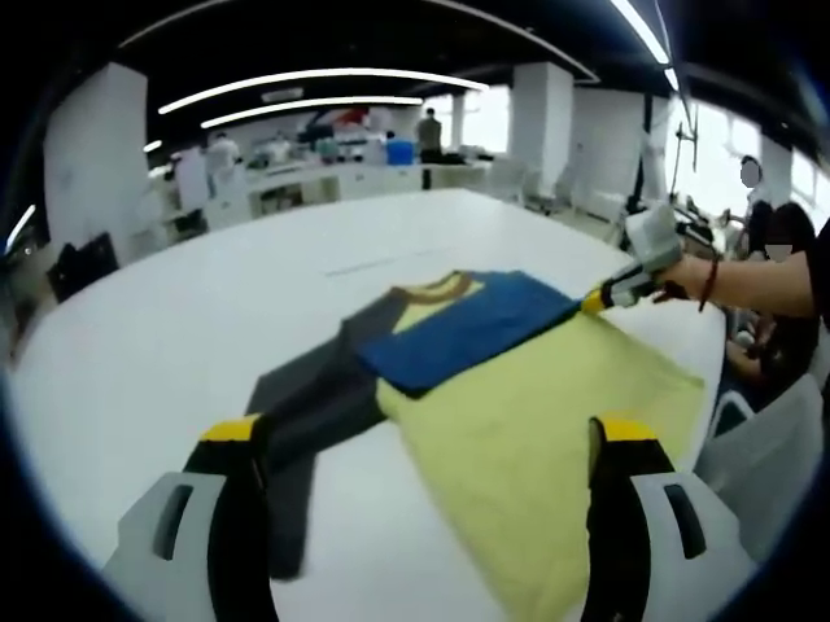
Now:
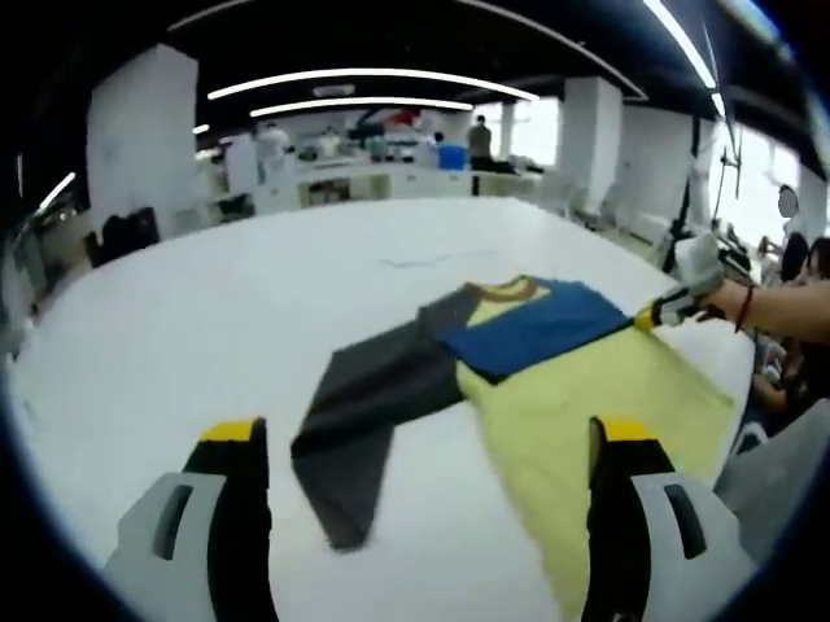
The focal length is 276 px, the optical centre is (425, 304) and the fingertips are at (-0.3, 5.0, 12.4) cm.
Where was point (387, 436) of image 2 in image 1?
[309, 465]
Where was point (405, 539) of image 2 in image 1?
[337, 569]
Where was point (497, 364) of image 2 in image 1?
[419, 376]
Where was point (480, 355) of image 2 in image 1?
[402, 367]
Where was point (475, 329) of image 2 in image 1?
[399, 338]
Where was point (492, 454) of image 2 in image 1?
[422, 475]
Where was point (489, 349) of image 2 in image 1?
[413, 359]
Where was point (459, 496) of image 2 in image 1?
[388, 523]
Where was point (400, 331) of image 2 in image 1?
[321, 349]
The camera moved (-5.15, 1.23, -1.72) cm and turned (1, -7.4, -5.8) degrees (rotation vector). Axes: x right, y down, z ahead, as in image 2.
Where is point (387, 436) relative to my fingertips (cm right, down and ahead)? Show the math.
Match in image 1: (309, 465)
Lens distortion: too large to triangulate
Estimated depth ≈ 21.4 cm
Right of the camera ≈ -3.3 cm
Down from the camera ≈ 11.2 cm
Offset = (right, down, depth) - fingertips = (-3.3, 11.2, 21.4) - (-0.3, 5.0, 12.4) = (-3.0, 6.2, 9.0) cm
Would closing now pinch that exact spot? no
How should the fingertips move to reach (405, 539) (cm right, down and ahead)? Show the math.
Match in image 1: (337, 569)
Lens distortion: too large to triangulate
Estimated depth ≈ 13.8 cm
Right of the camera ≈ -1.4 cm
Down from the camera ≈ 16.3 cm
Offset = (right, down, depth) - fingertips = (-1.4, 16.3, 13.8) - (-0.3, 5.0, 12.4) = (-1.1, 11.3, 1.4) cm
Would closing now pinch that exact spot? no
